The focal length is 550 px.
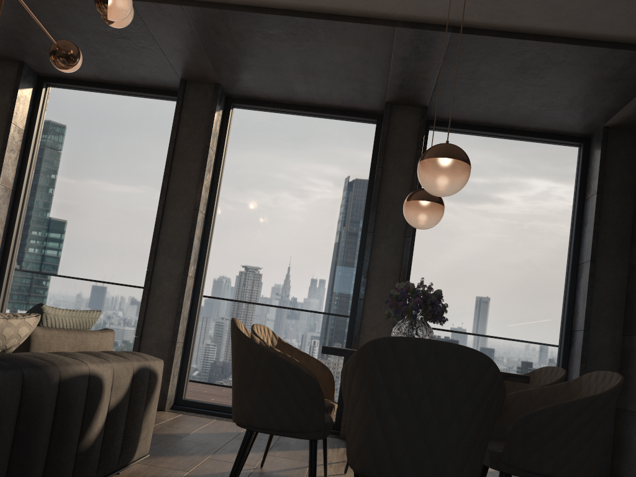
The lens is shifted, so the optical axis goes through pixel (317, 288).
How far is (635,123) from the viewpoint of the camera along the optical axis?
4.67 m

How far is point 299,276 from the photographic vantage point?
513 centimetres

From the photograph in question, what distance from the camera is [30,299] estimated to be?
526 centimetres

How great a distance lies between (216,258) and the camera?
519cm

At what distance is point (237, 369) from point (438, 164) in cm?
123

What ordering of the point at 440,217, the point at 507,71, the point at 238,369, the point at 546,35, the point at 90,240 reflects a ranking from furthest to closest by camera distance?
the point at 90,240, the point at 507,71, the point at 546,35, the point at 440,217, the point at 238,369

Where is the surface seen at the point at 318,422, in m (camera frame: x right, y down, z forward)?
(0.00, 0.55, 2.24)

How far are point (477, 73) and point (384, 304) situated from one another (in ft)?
6.54

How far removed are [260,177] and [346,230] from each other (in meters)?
0.98

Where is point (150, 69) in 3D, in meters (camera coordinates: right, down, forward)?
(-1.52, -1.99, 4.99)

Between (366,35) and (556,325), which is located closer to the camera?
(366,35)

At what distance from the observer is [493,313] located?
4981mm

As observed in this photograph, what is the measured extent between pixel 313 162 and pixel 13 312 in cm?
321

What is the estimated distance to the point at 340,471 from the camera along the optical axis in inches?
136

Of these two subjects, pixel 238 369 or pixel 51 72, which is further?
pixel 51 72

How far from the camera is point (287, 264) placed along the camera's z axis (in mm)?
5143

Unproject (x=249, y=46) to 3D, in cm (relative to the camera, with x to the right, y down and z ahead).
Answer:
(-54, -191, 433)

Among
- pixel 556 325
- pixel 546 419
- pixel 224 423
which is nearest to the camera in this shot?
pixel 546 419

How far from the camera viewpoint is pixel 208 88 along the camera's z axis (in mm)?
5096

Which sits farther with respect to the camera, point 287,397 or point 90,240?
point 90,240

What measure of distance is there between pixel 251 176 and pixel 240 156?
0.75ft

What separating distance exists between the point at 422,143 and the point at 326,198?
3.29ft

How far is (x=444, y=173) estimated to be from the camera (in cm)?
238
